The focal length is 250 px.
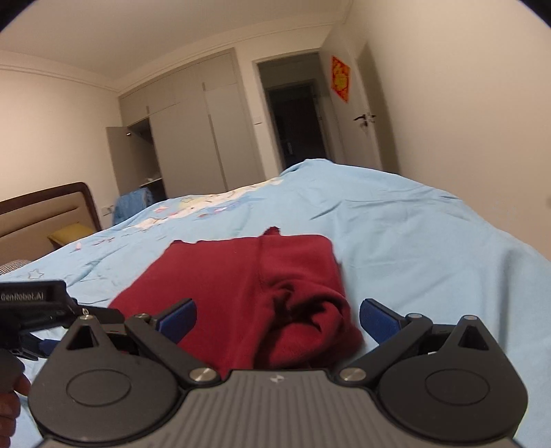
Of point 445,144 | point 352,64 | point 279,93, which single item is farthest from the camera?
point 279,93

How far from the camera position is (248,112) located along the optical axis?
2812 mm

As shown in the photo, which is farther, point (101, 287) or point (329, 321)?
point (101, 287)

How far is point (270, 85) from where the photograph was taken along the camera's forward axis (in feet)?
11.964

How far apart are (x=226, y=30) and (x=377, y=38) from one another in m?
1.874

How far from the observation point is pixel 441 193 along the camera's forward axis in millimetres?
440

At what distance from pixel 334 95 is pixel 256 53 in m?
1.111

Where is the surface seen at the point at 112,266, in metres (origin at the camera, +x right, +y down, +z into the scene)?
(-0.412, 0.083, 0.538)

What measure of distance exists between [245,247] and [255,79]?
3031 mm

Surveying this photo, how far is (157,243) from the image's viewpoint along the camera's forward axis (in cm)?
67.6

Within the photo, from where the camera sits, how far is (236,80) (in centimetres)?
269.6

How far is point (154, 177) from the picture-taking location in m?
3.273

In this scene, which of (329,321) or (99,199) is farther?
(99,199)

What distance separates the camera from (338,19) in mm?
2364

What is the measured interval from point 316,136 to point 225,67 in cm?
213.9

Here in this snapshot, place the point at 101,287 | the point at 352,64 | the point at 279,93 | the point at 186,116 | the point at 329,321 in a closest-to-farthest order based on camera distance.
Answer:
1. the point at 329,321
2. the point at 101,287
3. the point at 352,64
4. the point at 186,116
5. the point at 279,93

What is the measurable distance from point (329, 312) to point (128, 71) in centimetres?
394.0

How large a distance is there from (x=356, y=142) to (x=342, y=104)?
0.470 metres

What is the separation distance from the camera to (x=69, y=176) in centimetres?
191.4

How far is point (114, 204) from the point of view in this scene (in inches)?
104.06

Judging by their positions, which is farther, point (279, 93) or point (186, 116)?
point (279, 93)

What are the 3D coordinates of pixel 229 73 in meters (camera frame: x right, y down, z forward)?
(-0.597, -1.966, 2.669)

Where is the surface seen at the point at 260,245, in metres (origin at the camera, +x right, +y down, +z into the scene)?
(-0.022, 0.015, 0.320)
